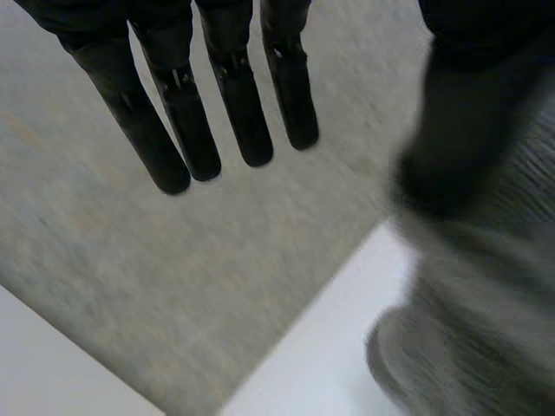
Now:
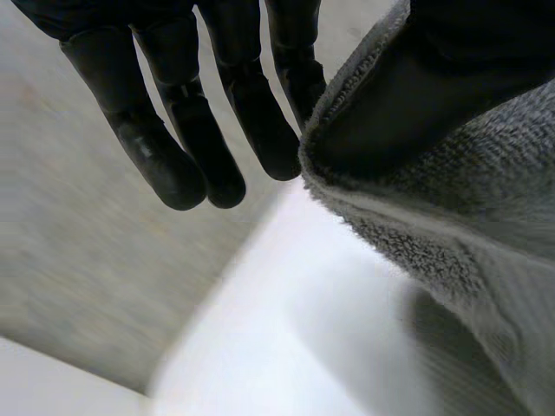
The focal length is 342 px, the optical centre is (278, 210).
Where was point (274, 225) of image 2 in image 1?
[337, 293]
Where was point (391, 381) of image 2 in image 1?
out of view
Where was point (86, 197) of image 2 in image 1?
[176, 249]
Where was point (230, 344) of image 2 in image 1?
[280, 406]
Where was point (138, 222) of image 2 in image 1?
[214, 275]
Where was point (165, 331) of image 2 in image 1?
[225, 380]
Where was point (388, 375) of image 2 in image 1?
out of view
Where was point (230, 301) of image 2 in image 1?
[287, 361]
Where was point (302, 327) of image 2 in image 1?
[348, 402]
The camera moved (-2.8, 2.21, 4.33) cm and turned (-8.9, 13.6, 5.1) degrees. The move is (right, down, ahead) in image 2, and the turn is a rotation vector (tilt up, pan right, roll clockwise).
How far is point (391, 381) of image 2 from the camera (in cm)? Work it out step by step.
In image 1: out of view, so can't triangulate
Depth ≈ 27.1 cm
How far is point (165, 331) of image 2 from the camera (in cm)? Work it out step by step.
In image 1: (225, 380)
Lens distortion: small
Without the rotation = (225, 380) rotated by (8.9, -13.6, -5.1) degrees = (157, 333)
Parallax in x = 157 − 165 = -8 px, too small to triangulate
Depth ≈ 59.9 cm
